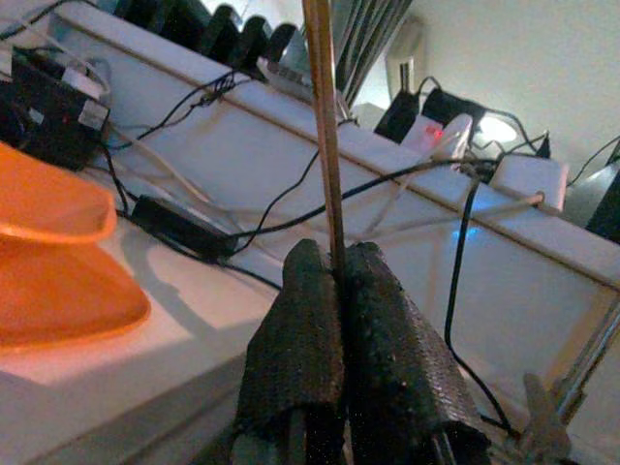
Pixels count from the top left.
### Is pixel [176, 88] or pixel [347, 130] the nearer one?
pixel [347, 130]

### Next: pixel [120, 288] or pixel [428, 149], which is closer to the camera?
pixel [120, 288]

### If I'm looking through this camera, how far away is pixel [49, 438]?
about 15cm

### At what distance from the camera does pixel [55, 315] appear?
about 19cm

### How far from the camera would you say pixel [554, 419] is?
about 35cm

